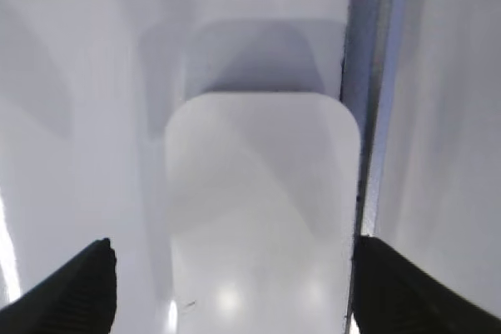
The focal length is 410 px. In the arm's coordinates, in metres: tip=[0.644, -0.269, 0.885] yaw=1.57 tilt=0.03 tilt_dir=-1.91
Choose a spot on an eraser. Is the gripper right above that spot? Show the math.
Eraser: pixel (260, 243)
Where the gripper would land: (233, 206)
Error right in the image ≈ 0.010 m
Error up in the image ≈ -0.016 m
Image right, in the arm's axes = (cos(yaw), sin(yaw)) = (cos(1.57), sin(1.57)) = (0.001, 1.000)
Image up, in the arm's axes = (-sin(yaw), cos(yaw)) = (-1.000, 0.001)
Move = error right × image right + error up × image up = 0.010 × (0.001, 1.000) + (-0.016) × (-1.000, 0.001) = (0.016, 0.010) m
New position = tip + move = (0.644, -0.269) + (0.016, 0.010) = (0.660, -0.259) m
Distance to move = √(0.016² + 0.010²) = 0.019 m
Lined up (within 0.02 m)? 0.019 < 0.02, so yes
